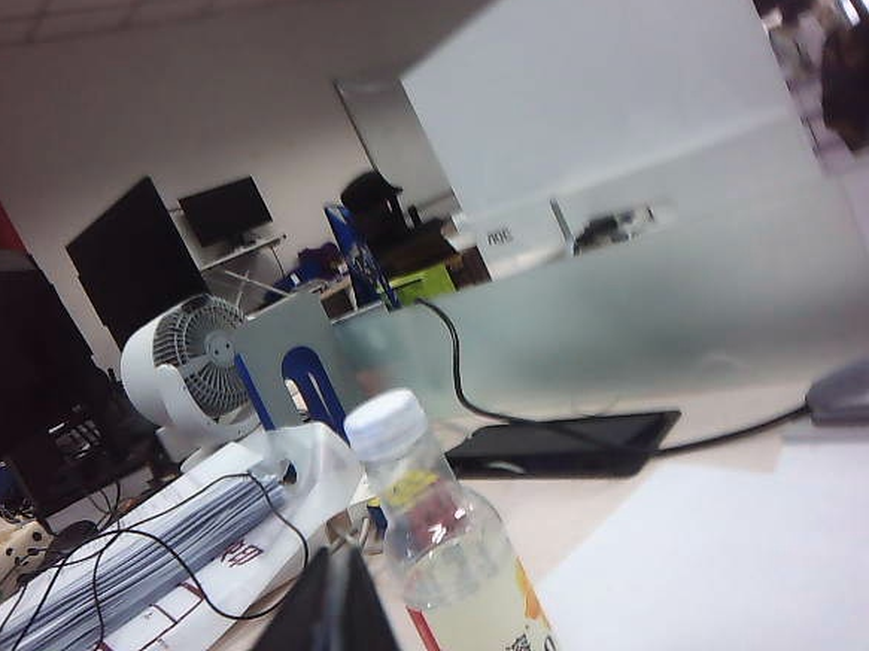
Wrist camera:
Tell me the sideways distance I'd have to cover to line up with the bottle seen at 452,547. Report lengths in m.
right: 0.031
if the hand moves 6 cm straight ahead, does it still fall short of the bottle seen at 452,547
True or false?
True
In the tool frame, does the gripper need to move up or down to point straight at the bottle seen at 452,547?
down
